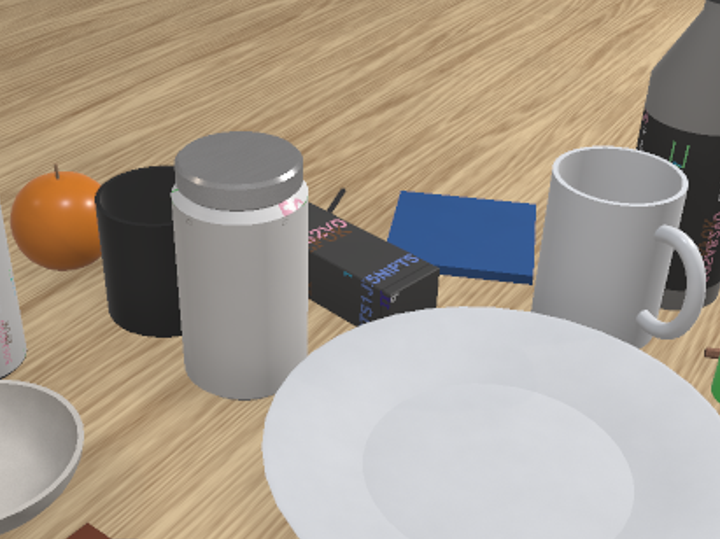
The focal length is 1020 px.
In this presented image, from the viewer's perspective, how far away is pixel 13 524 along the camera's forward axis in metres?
0.451

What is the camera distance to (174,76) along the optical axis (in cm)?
96.5

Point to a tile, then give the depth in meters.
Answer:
(468, 235), 0.712 meters

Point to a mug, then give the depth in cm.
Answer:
(615, 244), 56.9 cm

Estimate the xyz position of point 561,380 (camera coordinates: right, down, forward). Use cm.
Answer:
(11.3, 6.3, 57.5)

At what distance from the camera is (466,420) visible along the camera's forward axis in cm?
54.9

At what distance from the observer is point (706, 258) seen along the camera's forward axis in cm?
63.4

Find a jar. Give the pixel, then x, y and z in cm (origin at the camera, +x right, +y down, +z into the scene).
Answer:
(242,261), at (-5.9, -0.4, 50.8)

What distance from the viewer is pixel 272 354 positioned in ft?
1.786

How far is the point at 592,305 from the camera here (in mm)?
593

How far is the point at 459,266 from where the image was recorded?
67.6 cm

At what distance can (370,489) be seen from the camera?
503 millimetres

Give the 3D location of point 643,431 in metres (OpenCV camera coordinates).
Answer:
(0.149, 0.085, 0.539)
